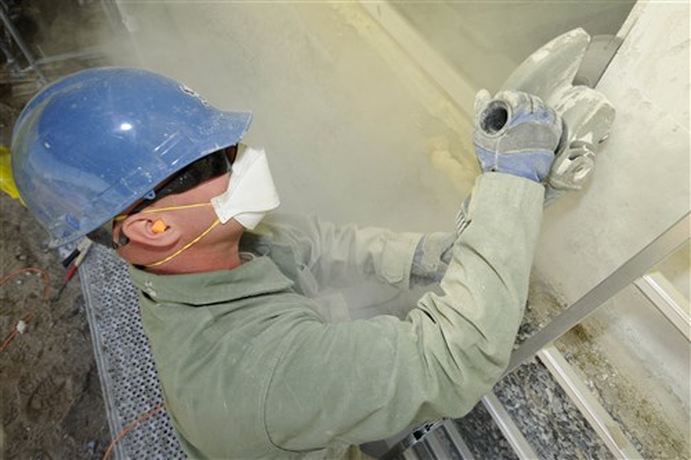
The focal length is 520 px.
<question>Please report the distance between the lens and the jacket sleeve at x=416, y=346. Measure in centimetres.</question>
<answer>56.0 cm</answer>
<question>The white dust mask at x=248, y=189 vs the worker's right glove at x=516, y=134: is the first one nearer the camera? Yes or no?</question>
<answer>no</answer>
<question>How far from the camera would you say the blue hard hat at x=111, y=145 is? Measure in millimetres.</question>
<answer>593 mm</answer>
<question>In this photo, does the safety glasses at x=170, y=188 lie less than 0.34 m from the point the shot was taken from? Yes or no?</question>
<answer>no</answer>
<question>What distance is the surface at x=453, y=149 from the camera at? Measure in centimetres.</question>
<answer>90.6 cm</answer>
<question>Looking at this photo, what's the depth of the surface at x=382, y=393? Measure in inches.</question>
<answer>21.5 in</answer>
